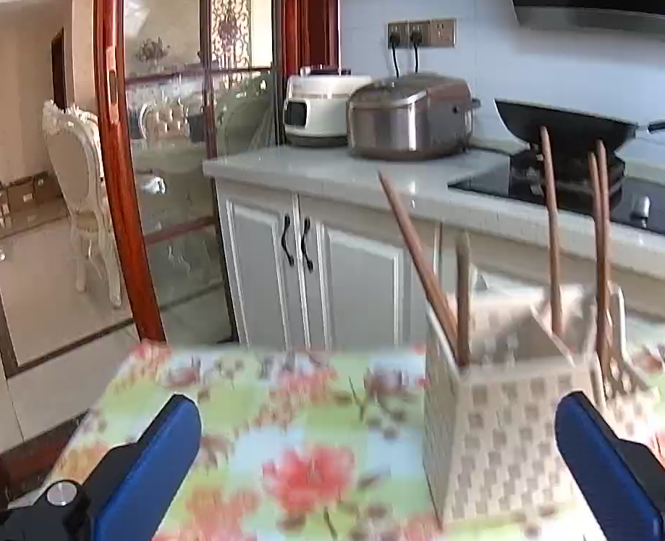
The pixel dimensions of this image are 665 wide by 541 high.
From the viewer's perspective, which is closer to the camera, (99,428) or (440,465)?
(440,465)

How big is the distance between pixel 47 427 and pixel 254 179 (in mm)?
1208

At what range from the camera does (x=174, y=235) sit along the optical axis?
140.6 cm

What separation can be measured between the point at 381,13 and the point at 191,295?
1163mm

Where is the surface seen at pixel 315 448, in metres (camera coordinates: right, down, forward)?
(-0.017, 0.150, 0.357)

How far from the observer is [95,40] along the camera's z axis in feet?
3.324

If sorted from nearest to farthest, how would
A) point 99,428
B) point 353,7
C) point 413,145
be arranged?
1. point 99,428
2. point 413,145
3. point 353,7

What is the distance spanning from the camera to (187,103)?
1314mm

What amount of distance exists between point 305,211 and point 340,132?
0.370 m

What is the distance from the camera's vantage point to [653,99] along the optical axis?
0.834m

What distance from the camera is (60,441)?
1.282 meters

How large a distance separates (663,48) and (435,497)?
1.125 m

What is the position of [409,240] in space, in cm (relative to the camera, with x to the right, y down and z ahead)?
(4.8, -1.8, 27.3)

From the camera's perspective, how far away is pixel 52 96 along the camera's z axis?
454.0 cm

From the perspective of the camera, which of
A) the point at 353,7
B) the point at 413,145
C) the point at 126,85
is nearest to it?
the point at 413,145

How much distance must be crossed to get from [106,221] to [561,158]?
206.7cm

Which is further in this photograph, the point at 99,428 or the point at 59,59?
the point at 59,59

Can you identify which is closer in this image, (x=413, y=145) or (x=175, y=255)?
(x=413, y=145)

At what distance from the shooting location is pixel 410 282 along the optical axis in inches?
33.78

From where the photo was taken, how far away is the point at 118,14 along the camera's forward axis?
0.999 metres

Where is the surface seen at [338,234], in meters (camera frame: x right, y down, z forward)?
(0.012, -0.078, 0.961)

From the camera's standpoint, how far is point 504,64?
109.6cm

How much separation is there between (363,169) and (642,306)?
0.665m
